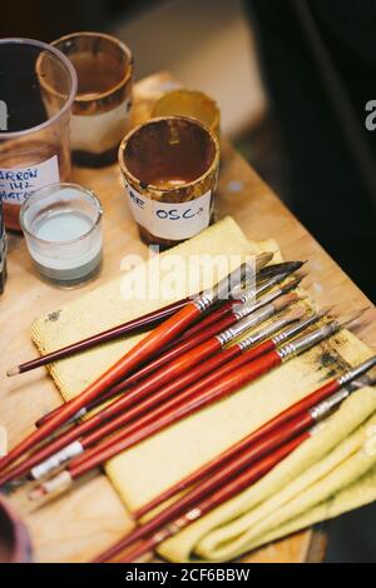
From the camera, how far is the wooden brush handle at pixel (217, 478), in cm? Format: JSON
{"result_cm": 71.1}
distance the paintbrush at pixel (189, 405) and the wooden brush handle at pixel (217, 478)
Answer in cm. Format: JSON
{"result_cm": 5.2}
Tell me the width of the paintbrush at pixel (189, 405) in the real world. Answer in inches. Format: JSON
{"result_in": 0.3}
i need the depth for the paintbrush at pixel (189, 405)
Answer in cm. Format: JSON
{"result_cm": 73.7}
